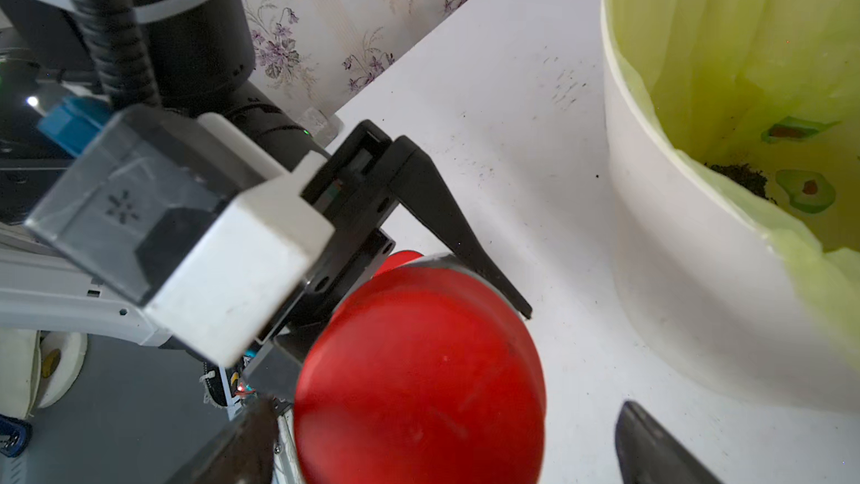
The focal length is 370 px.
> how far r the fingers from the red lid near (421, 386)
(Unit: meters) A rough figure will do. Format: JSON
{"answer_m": 0.01}
